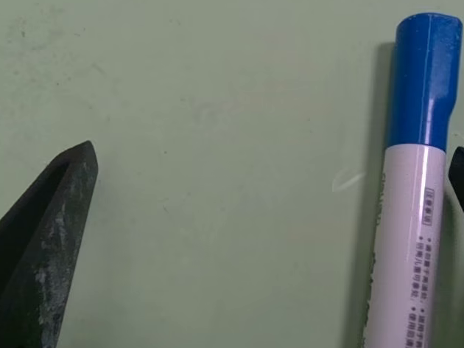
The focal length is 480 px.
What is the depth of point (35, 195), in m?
0.10
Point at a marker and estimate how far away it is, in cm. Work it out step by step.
Pixel: (398, 329)
Edges: (378, 218), (440, 225)
Apparent size = √((440 − 378)² + (225 − 218)²) = 62 px
Physical size ≈ 1.5 cm
Distance = focal length × physical size / apparent size = 480 × 1.5 / 62 = 11.6 cm
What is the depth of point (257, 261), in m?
0.13
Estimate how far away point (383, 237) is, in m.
0.12
